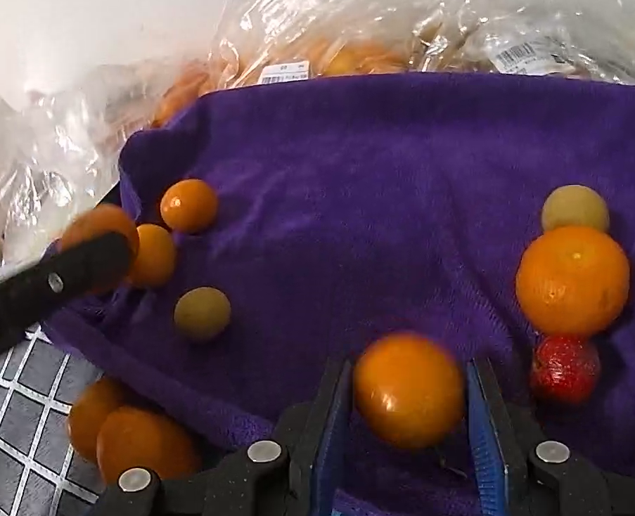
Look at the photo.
When the point at (630, 190) and the point at (392, 430) are compared by camera distance, the farther is the point at (630, 190).
The point at (259, 23) is at a depth of 0.322 m.
In this image, the point at (216, 55) is behind the point at (313, 297) by roughly 0.169 m.
For the point at (425, 190) versus the point at (534, 427), closer to the camera is the point at (534, 427).
Measured point to point, the point at (259, 23) and the point at (425, 190) are 0.227 m apart.
The Euclidean distance from the point at (630, 190) to the point at (216, 55) measures 0.339 m.
